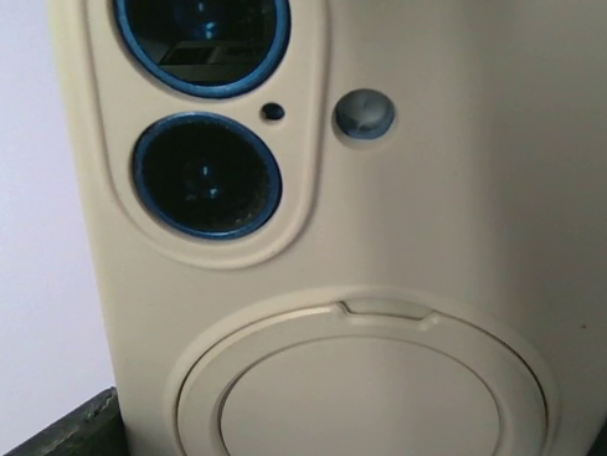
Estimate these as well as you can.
the phone case seen at x=514, y=172 further from lens than the raised round disc seen at x=360, y=408
(yes/no)
no

i need the depth for the spot at pixel x=83, y=247
(in cm)
Estimated at 43.6cm.

I'd like the distance from the camera to the spot at pixel x=168, y=247. (in cm)
I'd say 6.6cm.

In this picture, how far from the camera is the spot at pixel x=298, y=355? (in cm)
About 7.6cm.

What is the depth value of the spot at pixel x=274, y=374? (in cm)
That's 7.8cm.

